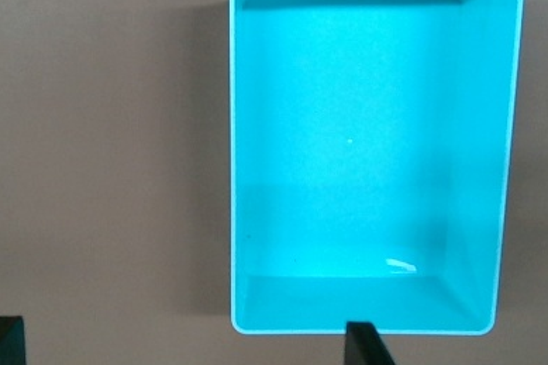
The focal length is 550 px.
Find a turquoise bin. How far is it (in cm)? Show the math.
Location: (374, 81)
Endpoints: (231, 155), (509, 155)
Apparent span = 509 - 231 = 278 px
Actual span ~ 25.7 cm
Depth = focal length * actual span / apparent span = 550 * 25.7 / 278 = 50.8 cm
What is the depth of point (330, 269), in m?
0.584
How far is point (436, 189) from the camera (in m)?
0.563
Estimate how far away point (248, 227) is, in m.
0.578
